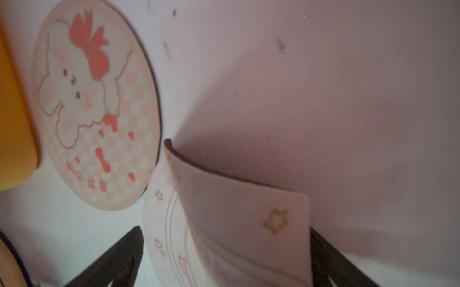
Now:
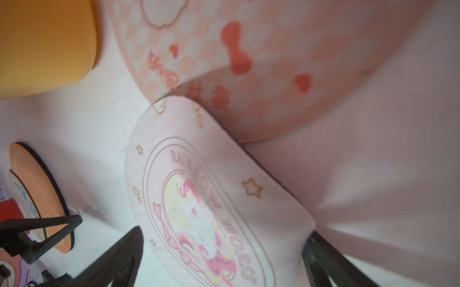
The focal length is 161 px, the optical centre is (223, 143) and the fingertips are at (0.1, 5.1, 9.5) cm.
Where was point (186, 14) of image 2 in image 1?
[78, 142]
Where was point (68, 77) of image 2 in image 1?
[19, 178]
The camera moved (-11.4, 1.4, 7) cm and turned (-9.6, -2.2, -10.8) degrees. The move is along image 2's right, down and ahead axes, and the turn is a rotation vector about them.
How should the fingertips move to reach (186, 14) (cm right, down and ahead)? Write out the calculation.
Same point in image 1: (78, 142)
Lens distortion: small
Without the rotation = (78, 142) rotated by (9.6, 2.2, 10.8) degrees = (90, 89)
Shift in x = 90 − 186 = -96 px
Pixels from centre = 90 − 223 = -133 px
Depth = (focal length × move right − pixels from centre × move ahead) / shift = (161 × (-11.4) − (-133) × 7) / (-96) = (-1835.4 − (-931)) / (-96) = -904.4 / (-96) = 9.4 cm
Right of the camera ≈ -2.2 cm
Down from the camera ≈ -7.0 cm
Offset = (right, down, depth) − fingertips = (-2.2, -7.0, 9.4) − (0.1, 5.1, 9.5) = (-2.3, -12.1, -0.1) cm
Is that point where the fingertips would close? no
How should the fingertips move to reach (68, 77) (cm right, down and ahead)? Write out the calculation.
Same point in image 1: (19, 178)
Lens distortion: small, but non-square pixels can throw off triangulation
Estimated depth ≈ 12.5 cm
Right of the camera ≈ -12.0 cm
Down from the camera ≈ -4.8 cm
Offset = (right, down, depth) − fingertips = (-12.0, -4.8, 12.5) − (0.1, 5.1, 9.5) = (-12.1, -9.9, 3.0) cm
Is that point where the fingertips would close? no
